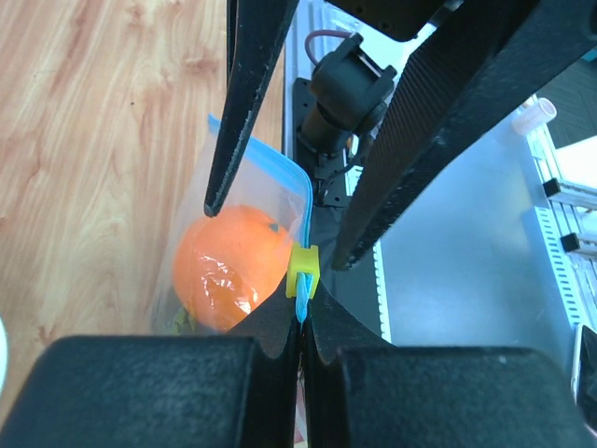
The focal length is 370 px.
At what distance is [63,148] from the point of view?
1.197ft

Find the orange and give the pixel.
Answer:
[231,271]

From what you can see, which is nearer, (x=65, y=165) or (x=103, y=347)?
(x=103, y=347)

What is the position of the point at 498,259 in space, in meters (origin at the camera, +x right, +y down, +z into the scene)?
(0.294, 0.050, 0.549)

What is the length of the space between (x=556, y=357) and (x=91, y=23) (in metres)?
0.76

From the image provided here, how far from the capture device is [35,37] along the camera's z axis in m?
0.40

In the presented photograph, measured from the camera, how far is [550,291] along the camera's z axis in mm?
569

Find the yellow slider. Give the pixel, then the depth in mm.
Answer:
(303,268), 102 mm

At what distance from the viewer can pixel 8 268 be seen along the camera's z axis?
30.8 centimetres

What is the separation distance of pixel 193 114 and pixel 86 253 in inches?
8.05

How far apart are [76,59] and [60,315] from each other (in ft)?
0.95

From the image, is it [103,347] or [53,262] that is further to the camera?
[53,262]

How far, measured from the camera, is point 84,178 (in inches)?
14.26

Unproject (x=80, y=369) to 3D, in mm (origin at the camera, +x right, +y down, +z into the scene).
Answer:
(-20, 13, 32)

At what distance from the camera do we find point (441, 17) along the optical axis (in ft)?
0.34

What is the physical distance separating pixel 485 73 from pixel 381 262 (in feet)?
1.32

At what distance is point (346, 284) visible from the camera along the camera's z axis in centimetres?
42.7

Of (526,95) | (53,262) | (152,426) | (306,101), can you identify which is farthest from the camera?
(306,101)

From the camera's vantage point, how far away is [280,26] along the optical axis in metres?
0.07
